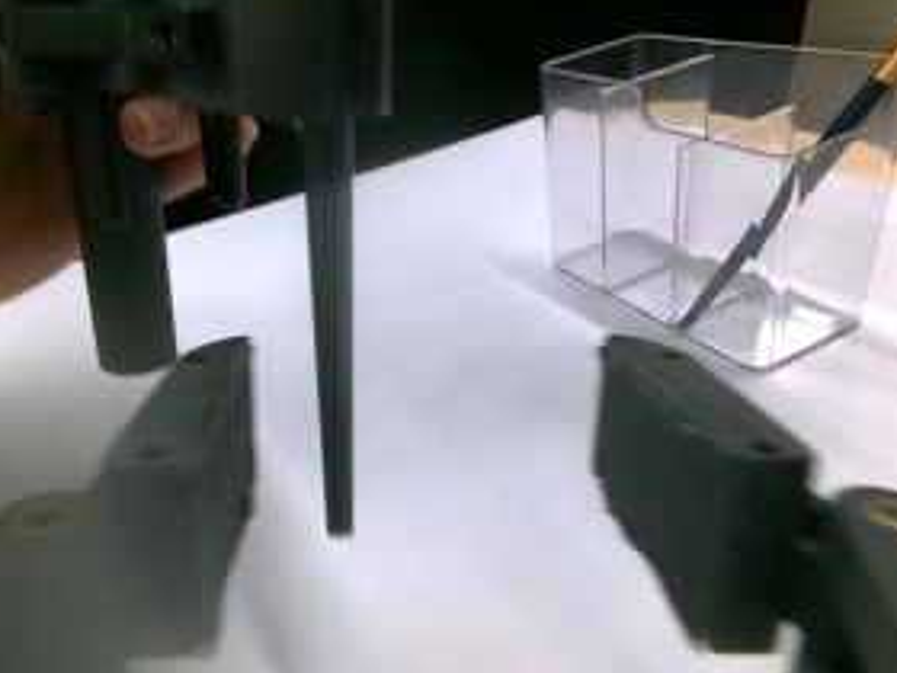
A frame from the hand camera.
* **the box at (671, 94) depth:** 28.6 centimeters
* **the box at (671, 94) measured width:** 13.1 centimeters
